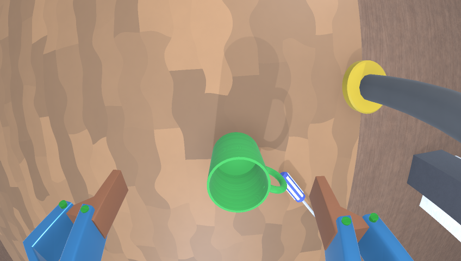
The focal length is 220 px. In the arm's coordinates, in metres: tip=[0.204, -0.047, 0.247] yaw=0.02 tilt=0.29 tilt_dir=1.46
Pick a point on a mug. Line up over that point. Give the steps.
Mug: at (240, 175)
Where the gripper would land: (223, 110)
Offset right in the picture: about 0.029 m
Offset up in the picture: about -0.107 m
Picture right, in the arm's axes = (cos(yaw), sin(yaw)) = (cos(0.02), sin(0.02)) = (1.000, 0.020)
Picture up, in the arm's axes = (-sin(yaw), cos(yaw)) = (-0.020, 1.000)
Move = offset right * picture right + offset up * picture up = 0.029 * (1.000, 0.020) + (-0.107) * (-0.020, 1.000) = (0.031, -0.106) m
New position = tip + move = (0.204, -0.047) + (0.031, -0.106) = (0.235, -0.153) m
Length of the move = sqrt(0.031^2 + (-0.106)^2) = 0.110 m
Already lined up (within 0.02 m)? 0.110 >= 0.02, so no
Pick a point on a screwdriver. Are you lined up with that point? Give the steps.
Screwdriver: at (295, 190)
Where the gripper would land: (223, 110)
Offset right in the picture: about 0.122 m
Offset up in the picture: about -0.131 m
Picture right, in the arm's axes = (cos(yaw), sin(yaw)) = (cos(0.02), sin(0.02)) = (1.000, 0.020)
Picture up, in the arm's axes = (-sin(yaw), cos(yaw)) = (-0.020, 1.000)
Move = offset right * picture right + offset up * picture up = 0.122 * (1.000, 0.020) + (-0.131) * (-0.020, 1.000) = (0.125, -0.129) m
New position = tip + move = (0.204, -0.047) + (0.125, -0.129) = (0.329, -0.176) m
Length of the move = sqrt(0.125^2 + (-0.129)^2) = 0.180 m
Lined up (within 0.02 m)? 0.180 >= 0.02, so no
